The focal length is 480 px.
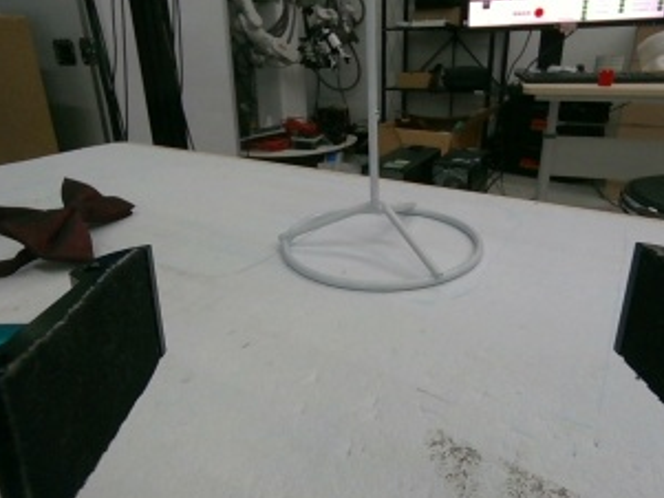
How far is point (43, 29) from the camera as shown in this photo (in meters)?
2.221

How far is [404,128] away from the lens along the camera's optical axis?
293.9 cm

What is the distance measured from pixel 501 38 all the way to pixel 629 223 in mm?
2996

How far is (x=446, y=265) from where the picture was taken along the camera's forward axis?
301mm

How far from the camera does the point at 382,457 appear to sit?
16.6 centimetres

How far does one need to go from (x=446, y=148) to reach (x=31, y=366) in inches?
103.63

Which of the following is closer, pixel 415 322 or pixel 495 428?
pixel 495 428

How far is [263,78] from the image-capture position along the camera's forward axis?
342.3 cm

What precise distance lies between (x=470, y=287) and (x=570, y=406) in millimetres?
97

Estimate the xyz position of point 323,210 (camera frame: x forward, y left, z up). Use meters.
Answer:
(0.402, 0.007, 0.032)

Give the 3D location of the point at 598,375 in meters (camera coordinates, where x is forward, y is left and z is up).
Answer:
(0.199, -0.112, -0.053)

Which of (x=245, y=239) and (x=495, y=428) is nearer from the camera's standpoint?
(x=495, y=428)

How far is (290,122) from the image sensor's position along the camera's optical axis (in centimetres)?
332.3

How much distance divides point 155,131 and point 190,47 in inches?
46.64

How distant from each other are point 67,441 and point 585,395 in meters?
0.188

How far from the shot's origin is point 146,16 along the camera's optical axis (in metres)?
1.360

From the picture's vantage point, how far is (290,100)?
3.464 m

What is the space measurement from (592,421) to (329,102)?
12.292 ft

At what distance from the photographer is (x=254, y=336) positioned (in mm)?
236

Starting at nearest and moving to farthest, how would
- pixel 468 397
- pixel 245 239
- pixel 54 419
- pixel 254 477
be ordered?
pixel 54 419
pixel 254 477
pixel 468 397
pixel 245 239

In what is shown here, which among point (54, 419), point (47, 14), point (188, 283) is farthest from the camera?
point (47, 14)

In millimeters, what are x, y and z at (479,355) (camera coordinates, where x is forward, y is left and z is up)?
(215, -67, -48)

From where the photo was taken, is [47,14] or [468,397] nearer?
[468,397]
